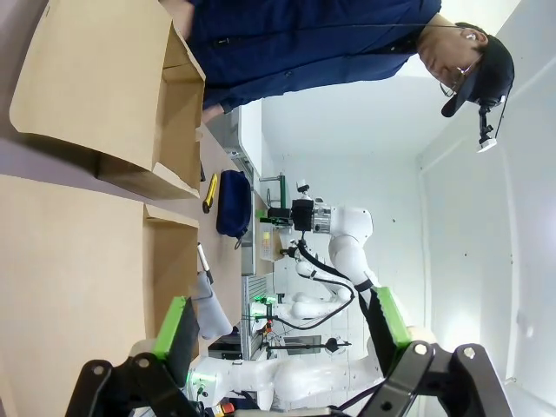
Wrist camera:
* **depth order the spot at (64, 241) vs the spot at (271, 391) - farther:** spot at (271, 391)
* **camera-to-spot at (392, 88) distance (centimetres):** 267.5
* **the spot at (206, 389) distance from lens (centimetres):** 92.3
